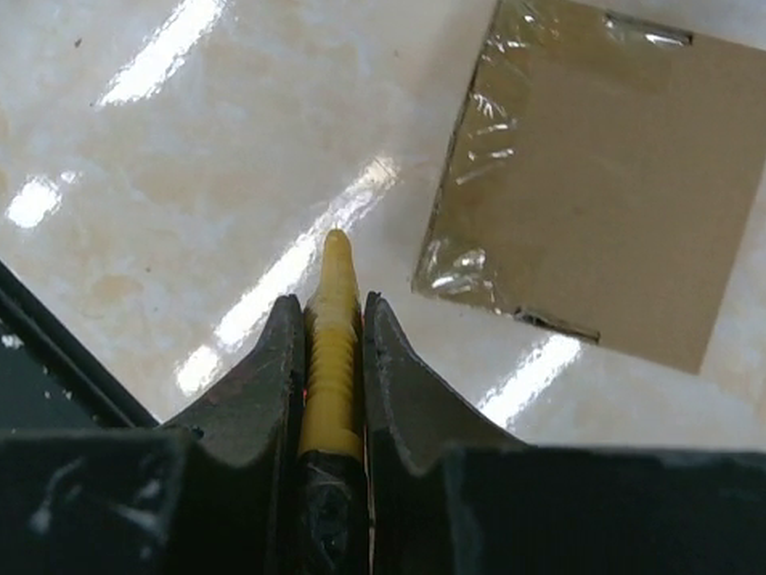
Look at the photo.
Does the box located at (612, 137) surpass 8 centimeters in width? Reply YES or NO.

YES

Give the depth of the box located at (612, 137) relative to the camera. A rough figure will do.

0.21 meters

